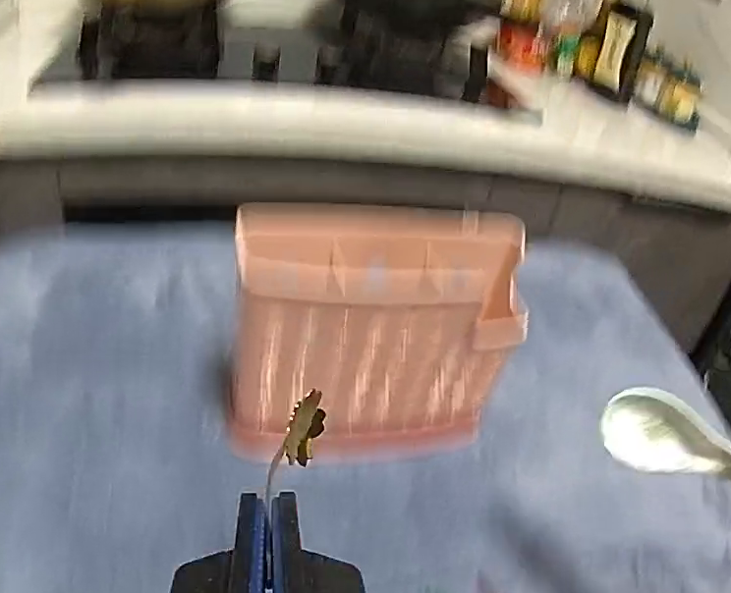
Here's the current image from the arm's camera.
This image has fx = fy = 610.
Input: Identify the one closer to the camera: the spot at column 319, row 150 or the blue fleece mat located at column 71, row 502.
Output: the blue fleece mat located at column 71, row 502
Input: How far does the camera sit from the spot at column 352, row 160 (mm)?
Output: 777 millimetres
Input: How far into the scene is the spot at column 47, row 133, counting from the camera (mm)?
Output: 639 millimetres
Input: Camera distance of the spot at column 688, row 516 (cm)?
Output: 41.8 centimetres
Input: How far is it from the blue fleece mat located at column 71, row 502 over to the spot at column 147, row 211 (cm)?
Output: 49.9 centimetres
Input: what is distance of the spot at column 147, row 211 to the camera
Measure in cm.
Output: 75.5 centimetres
